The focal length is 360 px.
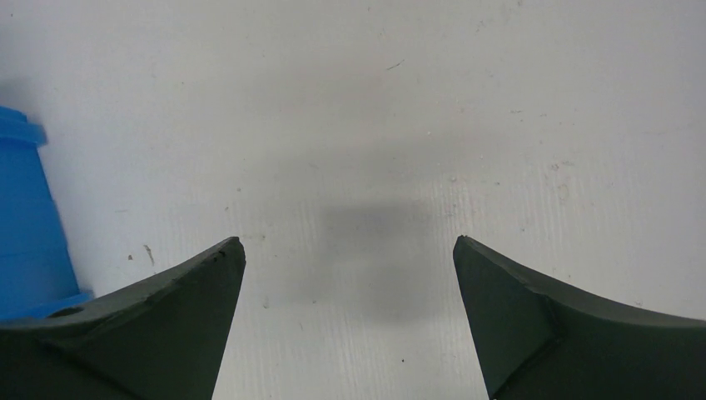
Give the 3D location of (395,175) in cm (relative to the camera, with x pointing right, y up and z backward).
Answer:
(2.9, 2.0, -25.6)

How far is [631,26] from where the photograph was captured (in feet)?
0.798

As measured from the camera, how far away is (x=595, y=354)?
0.208 ft

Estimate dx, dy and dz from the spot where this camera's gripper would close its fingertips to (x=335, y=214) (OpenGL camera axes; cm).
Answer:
(-1.1, 1.0, -11.0)

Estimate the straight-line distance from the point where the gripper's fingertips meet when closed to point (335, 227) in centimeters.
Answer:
11.0

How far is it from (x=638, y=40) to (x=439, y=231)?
18.8cm

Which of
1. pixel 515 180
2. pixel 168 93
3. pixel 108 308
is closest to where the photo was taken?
pixel 108 308

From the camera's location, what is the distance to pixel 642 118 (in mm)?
241

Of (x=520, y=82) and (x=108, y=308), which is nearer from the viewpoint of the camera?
(x=108, y=308)

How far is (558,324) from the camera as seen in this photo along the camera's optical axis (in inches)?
2.95

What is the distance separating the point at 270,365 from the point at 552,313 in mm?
232

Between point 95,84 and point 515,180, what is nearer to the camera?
point 515,180

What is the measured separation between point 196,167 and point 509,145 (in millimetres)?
228

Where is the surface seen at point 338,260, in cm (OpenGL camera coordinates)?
(-1.1, -4.1, -25.8)

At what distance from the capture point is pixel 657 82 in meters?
0.241

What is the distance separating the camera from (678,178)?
0.239 m

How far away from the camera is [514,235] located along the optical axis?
0.247 metres

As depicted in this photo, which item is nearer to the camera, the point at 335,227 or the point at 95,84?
the point at 335,227

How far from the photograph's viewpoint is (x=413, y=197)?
254 mm

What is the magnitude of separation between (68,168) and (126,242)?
0.075 m

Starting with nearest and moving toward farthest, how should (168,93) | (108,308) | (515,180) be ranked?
(108,308)
(515,180)
(168,93)

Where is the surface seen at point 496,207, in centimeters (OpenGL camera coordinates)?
(9.9, -0.3, -24.9)

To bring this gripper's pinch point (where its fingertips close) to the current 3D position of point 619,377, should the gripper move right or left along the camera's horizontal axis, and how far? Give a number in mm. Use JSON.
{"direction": "right", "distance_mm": 46}

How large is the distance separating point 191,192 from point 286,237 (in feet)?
0.266

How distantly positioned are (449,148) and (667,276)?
0.549ft

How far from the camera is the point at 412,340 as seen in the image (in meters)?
0.253

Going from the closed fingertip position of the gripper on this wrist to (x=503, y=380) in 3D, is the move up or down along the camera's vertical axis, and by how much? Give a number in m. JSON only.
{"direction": "down", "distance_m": 0.033}
